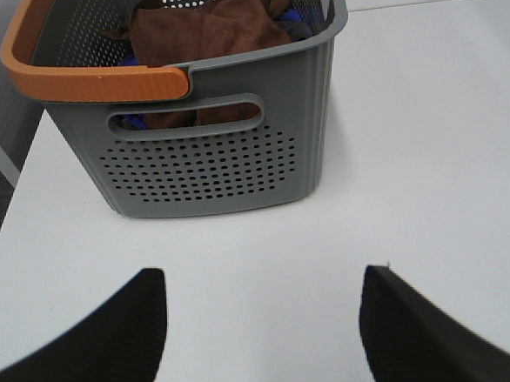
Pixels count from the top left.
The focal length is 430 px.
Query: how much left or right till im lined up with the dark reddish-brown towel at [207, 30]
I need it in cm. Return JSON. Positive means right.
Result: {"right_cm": -4.7}
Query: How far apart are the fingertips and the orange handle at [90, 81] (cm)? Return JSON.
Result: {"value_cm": 23.3}
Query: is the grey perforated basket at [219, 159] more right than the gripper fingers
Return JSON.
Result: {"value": false}
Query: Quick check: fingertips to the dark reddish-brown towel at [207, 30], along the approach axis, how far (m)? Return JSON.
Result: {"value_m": 0.339}
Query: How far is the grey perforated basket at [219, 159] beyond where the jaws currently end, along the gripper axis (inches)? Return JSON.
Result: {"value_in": 10.1}
